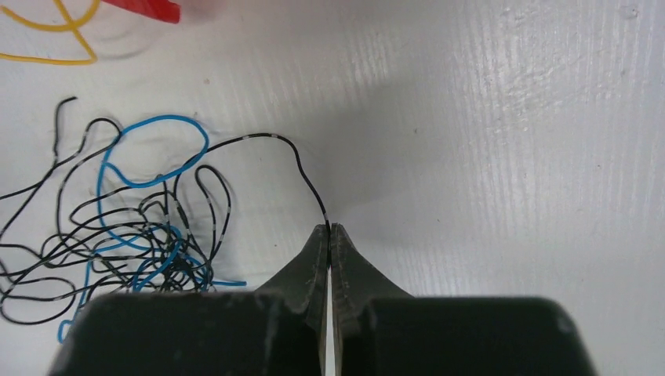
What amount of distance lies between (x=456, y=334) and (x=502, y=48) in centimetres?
12.2

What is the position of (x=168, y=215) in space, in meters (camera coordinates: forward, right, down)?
(0.181, -0.087, 0.016)

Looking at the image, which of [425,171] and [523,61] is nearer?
[523,61]

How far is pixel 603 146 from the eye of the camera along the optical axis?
0.125 metres

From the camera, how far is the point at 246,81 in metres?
0.146

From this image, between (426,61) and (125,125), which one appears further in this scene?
(125,125)

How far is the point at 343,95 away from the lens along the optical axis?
13.9cm

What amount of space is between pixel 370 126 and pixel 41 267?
23.5 cm

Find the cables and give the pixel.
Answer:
(133, 227)

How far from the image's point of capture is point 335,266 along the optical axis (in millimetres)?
94

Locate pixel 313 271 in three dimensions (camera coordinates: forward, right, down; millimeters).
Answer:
(89, -5, 23)

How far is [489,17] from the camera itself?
11.9cm

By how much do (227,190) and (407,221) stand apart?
0.291 ft

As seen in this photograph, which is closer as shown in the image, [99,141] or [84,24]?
[84,24]

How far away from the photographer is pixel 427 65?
12.8cm

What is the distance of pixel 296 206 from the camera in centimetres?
16.2

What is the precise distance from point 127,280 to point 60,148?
0.084 metres

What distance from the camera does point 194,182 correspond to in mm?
170
